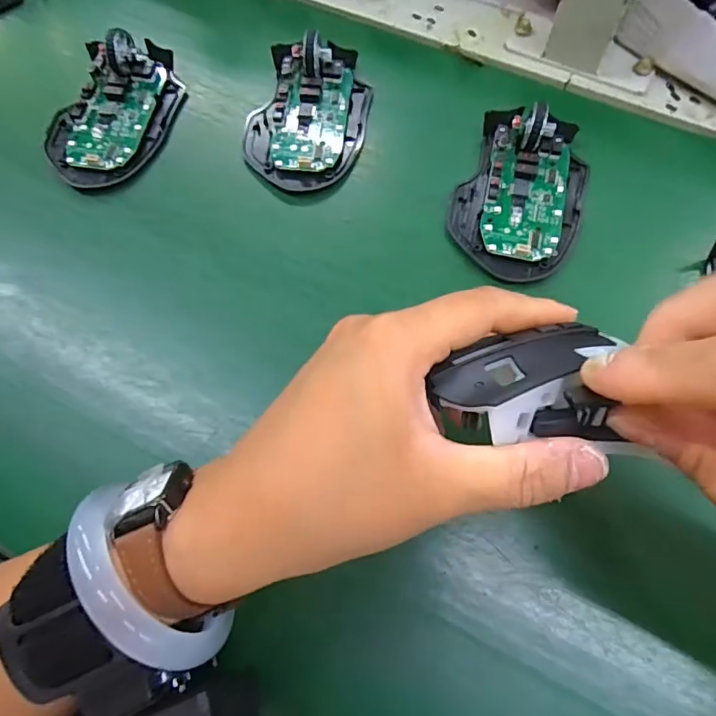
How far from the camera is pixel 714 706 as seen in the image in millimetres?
205

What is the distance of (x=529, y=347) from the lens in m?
0.167

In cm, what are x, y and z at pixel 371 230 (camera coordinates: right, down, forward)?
(0.8, -7.6, 29.8)

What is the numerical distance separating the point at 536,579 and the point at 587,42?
315 mm

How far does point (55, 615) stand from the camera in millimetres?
148

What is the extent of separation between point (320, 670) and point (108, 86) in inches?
13.98

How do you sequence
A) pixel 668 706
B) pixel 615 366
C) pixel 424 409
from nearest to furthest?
pixel 615 366 → pixel 424 409 → pixel 668 706

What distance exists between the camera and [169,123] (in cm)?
32.1

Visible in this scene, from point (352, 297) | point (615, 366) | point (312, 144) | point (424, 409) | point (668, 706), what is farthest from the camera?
point (312, 144)

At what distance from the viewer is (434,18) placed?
35.7cm

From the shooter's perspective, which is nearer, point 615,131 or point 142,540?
point 142,540

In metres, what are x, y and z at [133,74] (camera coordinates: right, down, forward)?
(-0.146, -0.184, 0.324)

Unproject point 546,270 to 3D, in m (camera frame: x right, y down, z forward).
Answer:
(0.106, -0.049, 0.281)

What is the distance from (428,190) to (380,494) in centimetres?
22.4

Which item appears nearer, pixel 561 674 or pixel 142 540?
pixel 142 540

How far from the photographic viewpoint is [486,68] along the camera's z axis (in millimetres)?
342

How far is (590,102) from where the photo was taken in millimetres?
335

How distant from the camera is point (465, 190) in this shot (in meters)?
0.295

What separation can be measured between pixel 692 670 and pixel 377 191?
0.286m

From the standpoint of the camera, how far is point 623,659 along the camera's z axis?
8.33 inches

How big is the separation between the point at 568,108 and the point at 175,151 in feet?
0.861

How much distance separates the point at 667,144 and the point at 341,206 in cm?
22.3

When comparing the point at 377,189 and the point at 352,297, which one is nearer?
the point at 352,297
